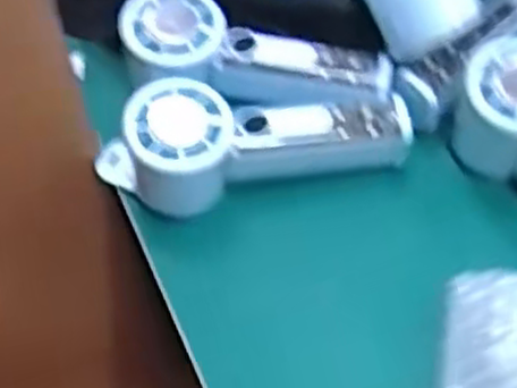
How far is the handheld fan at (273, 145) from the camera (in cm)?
48.2
